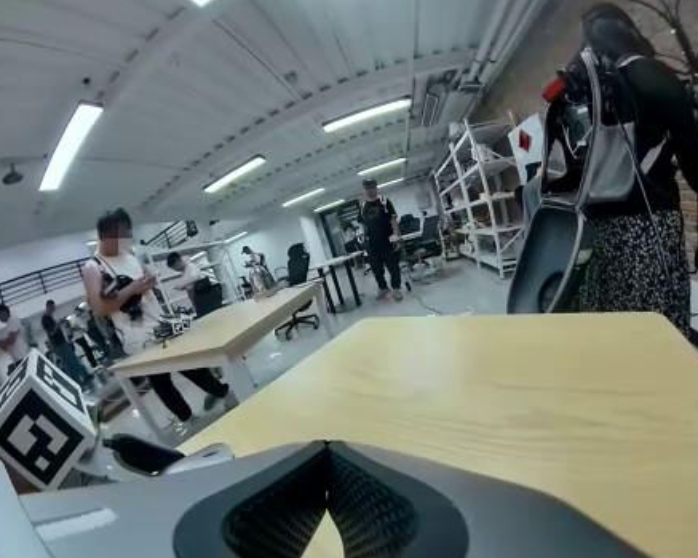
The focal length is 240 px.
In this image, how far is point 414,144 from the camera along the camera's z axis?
510.4cm

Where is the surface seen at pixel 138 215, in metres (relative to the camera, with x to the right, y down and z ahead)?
(-3.677, -1.298, 3.406)

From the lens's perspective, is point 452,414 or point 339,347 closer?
point 452,414

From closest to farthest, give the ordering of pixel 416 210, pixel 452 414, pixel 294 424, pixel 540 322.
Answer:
pixel 452 414
pixel 294 424
pixel 540 322
pixel 416 210

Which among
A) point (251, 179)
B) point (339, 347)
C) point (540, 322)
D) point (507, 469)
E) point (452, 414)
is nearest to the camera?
point (507, 469)

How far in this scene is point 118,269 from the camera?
1.129 m

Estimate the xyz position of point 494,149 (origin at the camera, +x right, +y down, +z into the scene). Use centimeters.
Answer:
(216.9, -199.2, 325.2)

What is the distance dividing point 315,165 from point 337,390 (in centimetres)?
512.5

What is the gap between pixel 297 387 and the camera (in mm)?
336

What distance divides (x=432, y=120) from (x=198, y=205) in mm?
4641

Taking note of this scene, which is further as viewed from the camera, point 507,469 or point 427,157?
point 427,157

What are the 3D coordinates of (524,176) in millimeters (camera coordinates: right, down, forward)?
(1446, -888, 1759)

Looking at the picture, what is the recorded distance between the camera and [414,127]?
4.196m

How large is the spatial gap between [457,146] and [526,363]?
3719mm

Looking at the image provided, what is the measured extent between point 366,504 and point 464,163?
465.6 cm

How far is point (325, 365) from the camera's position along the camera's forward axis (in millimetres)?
390

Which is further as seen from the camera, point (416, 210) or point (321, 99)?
point (416, 210)

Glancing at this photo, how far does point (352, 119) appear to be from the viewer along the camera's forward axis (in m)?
3.043

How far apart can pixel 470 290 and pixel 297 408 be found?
2.978 meters

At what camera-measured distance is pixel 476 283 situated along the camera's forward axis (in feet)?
9.904

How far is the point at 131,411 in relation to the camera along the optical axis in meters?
1.824

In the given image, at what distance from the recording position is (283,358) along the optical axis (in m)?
2.328

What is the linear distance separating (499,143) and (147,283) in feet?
14.150
